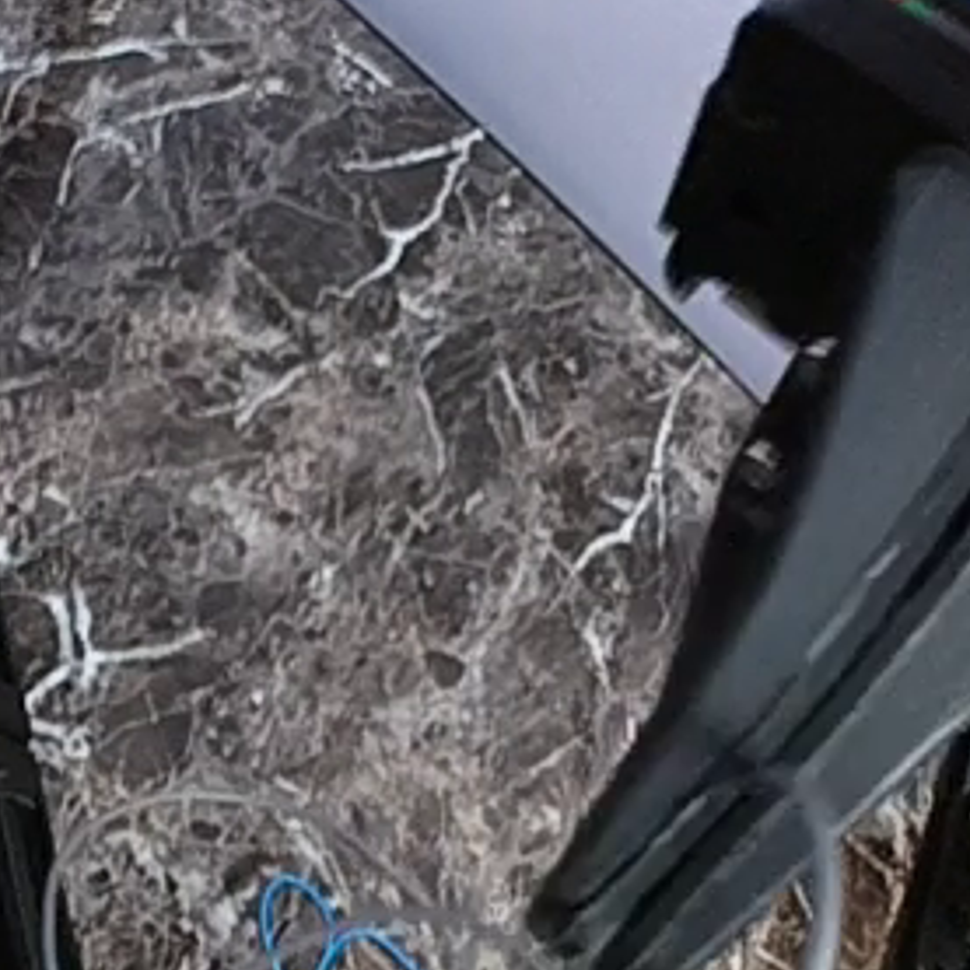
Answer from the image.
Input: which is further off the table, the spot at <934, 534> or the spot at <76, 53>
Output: The spot at <934, 534>.
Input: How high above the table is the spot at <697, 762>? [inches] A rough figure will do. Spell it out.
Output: Eleven inches.
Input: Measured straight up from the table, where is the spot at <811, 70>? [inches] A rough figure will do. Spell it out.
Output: Twelve inches.
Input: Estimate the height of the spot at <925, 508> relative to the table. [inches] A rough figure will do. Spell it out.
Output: Twelve inches.
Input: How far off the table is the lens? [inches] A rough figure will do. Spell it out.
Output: Thirteen inches.
